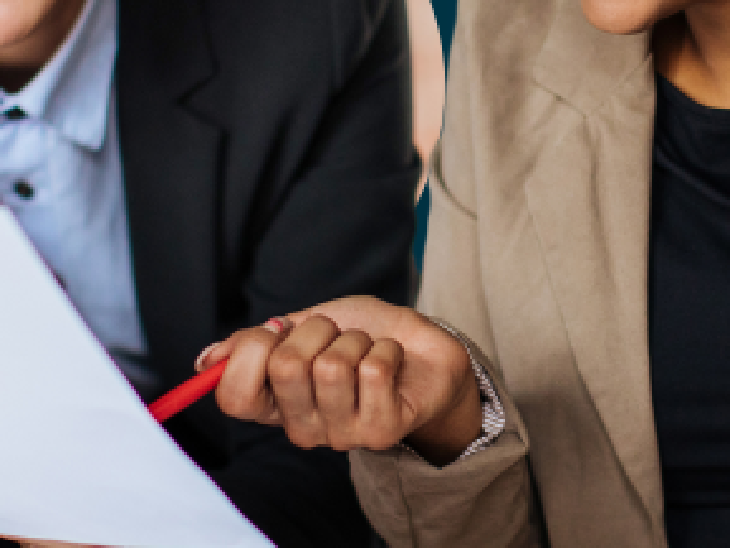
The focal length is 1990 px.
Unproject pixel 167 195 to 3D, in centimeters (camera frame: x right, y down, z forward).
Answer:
(-15, -6, 153)

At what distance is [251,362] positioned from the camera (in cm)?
109

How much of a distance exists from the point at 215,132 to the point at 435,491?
40 centimetres

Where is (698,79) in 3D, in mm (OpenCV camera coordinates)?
(250, -146, 1476)

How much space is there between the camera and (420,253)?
1.74 meters

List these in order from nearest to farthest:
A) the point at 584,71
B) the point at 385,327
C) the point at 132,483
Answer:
the point at 132,483 < the point at 385,327 < the point at 584,71

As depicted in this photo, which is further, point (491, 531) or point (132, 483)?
point (491, 531)

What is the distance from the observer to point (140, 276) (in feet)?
5.03

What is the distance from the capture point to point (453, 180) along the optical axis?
149cm

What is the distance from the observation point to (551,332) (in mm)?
1406

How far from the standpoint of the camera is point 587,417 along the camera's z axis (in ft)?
4.56

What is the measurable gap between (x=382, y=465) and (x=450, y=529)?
0.08 meters

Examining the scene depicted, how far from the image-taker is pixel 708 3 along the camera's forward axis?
143 centimetres

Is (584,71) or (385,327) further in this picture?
(584,71)

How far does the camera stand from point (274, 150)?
156 centimetres

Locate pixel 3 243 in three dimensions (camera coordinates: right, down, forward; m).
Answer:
(-0.15, -0.01, 0.85)

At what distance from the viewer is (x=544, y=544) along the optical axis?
1.44m

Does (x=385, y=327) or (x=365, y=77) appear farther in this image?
(x=365, y=77)

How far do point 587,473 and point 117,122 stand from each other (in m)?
0.46

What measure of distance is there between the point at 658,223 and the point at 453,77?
0.21m

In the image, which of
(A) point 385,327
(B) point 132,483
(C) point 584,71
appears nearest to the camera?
(B) point 132,483

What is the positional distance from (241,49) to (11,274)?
0.74 meters

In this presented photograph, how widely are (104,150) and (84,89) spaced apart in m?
0.05
